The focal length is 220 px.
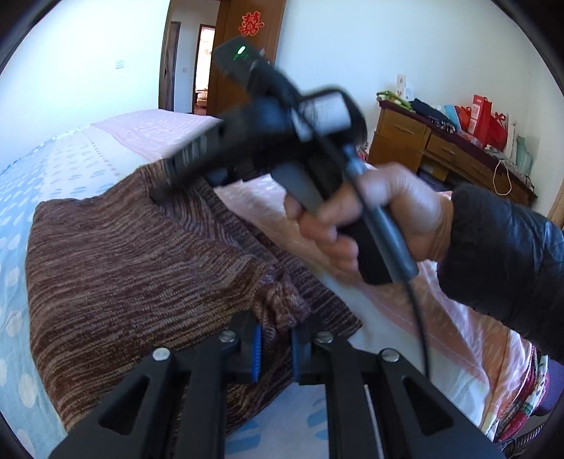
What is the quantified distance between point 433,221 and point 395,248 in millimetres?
38

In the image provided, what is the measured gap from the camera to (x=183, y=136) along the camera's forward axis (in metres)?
0.434

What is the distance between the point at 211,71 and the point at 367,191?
285.8 centimetres

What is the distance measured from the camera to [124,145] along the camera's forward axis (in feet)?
1.217

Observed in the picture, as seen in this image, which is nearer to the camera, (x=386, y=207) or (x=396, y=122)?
(x=386, y=207)

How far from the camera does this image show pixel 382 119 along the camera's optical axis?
42.62 inches

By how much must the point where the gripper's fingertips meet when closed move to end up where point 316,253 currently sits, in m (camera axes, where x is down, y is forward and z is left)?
(-0.024, 0.067, -0.037)

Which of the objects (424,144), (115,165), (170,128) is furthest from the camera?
(424,144)

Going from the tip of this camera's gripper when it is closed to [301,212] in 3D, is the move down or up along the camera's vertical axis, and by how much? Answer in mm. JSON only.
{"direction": "up", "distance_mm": 57}

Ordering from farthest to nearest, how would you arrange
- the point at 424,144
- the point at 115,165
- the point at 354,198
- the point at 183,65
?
the point at 183,65
the point at 424,144
the point at 115,165
the point at 354,198

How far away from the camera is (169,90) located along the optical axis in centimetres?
264.5

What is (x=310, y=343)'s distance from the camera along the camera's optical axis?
0.078 meters

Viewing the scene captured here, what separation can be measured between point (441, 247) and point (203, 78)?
14.594 ft

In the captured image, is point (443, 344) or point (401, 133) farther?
point (401, 133)

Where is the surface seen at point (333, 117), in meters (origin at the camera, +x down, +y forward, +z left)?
(-0.077, 0.115, -0.036)

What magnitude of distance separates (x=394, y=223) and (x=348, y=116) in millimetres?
83

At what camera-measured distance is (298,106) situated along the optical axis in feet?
0.380

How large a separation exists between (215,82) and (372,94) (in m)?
1.782

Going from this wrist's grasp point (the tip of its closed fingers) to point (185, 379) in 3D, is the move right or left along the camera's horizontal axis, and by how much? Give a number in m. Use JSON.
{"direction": "left", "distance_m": 0.033}

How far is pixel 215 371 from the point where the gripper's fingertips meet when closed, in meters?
0.075

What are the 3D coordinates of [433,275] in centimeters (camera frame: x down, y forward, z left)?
(3.8, 19.7, -17.8)

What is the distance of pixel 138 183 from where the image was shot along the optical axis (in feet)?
0.571

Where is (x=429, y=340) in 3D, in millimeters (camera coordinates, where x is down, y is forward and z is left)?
(83, 134, -129)

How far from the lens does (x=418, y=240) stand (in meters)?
0.141

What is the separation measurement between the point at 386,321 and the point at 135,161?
16.94 inches

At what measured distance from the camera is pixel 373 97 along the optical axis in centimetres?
143.4
